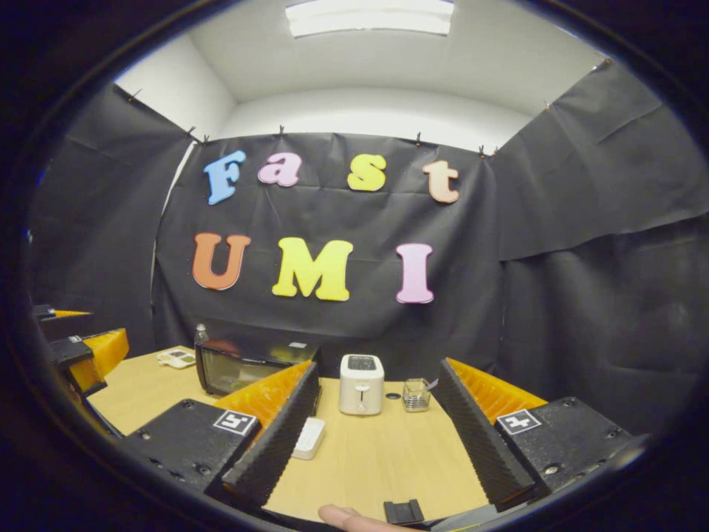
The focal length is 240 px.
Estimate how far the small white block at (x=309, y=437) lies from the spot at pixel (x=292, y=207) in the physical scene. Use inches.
About 43.4 inches apart.
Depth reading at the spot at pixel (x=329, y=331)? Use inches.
It's about 41.0 inches away.
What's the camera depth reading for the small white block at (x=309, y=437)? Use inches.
Maybe 16.3 inches.
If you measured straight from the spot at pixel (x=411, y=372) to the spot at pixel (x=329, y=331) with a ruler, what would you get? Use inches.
Around 17.6 inches, point to point.
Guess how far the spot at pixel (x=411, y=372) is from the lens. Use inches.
It's roughly 39.2 inches from the lens.
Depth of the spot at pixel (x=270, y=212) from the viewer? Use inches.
Estimated at 44.5 inches.
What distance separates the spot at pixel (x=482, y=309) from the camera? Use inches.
Somewhere near 40.4 inches.
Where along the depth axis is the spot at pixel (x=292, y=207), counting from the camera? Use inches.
The camera is 45.2 inches from the spot at pixel (x=292, y=207).
